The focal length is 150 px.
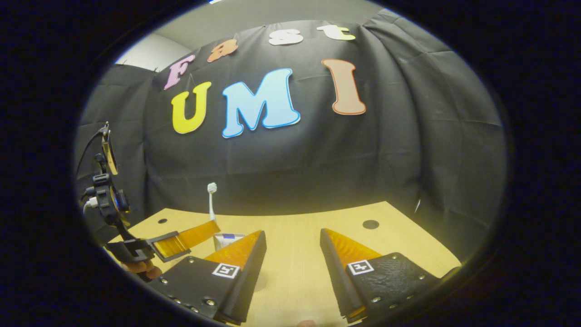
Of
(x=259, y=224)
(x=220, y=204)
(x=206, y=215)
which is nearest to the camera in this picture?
(x=259, y=224)

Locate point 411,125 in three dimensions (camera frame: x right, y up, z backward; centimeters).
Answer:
(56.8, 22.7, -48.0)

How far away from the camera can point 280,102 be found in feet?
1.793

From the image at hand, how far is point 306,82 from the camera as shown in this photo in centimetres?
52.0

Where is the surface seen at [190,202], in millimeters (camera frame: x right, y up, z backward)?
(-566, -226, -649)

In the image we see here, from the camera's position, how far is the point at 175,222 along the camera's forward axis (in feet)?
1.407

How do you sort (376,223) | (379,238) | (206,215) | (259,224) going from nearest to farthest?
(379,238), (376,223), (259,224), (206,215)

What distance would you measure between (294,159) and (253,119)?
0.261m

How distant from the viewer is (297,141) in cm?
56.5

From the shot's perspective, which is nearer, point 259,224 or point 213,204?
point 259,224

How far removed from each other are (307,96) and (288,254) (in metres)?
0.628

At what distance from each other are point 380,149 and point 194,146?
34.65 inches

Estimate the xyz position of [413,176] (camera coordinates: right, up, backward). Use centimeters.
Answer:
(58.6, -5.2, -50.5)

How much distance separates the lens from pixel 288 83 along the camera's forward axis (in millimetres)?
528

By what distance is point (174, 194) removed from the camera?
65.3 centimetres

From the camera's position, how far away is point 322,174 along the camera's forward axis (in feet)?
1.913

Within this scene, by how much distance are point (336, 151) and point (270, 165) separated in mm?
277

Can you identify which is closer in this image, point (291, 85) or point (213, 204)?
point (291, 85)

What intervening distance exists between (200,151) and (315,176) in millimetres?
559

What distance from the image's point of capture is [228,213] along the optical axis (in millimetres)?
637

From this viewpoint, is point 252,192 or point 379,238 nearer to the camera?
point 379,238

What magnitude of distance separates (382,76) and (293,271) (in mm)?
905

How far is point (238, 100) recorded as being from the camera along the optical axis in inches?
22.21
